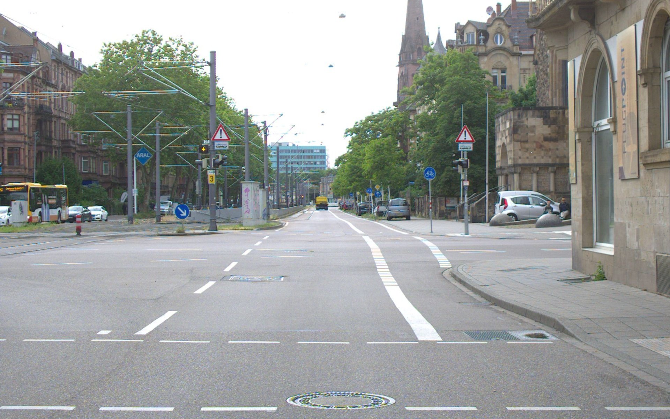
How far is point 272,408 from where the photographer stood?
8.40 m

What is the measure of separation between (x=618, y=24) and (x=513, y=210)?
45.7 m

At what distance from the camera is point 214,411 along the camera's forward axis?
27.2 feet

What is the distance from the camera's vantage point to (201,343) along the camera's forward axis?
12258 mm

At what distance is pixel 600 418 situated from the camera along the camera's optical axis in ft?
26.4

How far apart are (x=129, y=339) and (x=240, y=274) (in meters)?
10.9

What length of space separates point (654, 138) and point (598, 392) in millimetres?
8497

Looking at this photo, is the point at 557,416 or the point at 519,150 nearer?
the point at 557,416

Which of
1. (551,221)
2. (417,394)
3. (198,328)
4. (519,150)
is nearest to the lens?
(417,394)

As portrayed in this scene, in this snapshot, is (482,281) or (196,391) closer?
(196,391)

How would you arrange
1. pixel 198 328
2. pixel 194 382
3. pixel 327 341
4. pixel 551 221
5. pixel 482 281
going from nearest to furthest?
pixel 194 382, pixel 327 341, pixel 198 328, pixel 482 281, pixel 551 221

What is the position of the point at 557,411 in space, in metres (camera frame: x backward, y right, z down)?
(-8.35, 1.57, 1.43)

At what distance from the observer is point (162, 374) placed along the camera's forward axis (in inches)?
390

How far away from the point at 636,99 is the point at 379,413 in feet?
35.9

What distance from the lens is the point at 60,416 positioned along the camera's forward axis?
26.1 feet

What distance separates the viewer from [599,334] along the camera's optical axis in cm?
1267

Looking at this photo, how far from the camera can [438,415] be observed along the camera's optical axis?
322 inches

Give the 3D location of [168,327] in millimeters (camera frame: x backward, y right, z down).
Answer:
(-13925, -1910, 1416)

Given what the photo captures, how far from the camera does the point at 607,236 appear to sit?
68.8ft

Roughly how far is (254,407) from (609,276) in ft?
39.6

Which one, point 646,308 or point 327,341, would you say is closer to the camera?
point 327,341

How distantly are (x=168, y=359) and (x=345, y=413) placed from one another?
3169 mm

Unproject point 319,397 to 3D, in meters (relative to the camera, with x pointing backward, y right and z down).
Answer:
(-8.85, -0.10, 1.41)
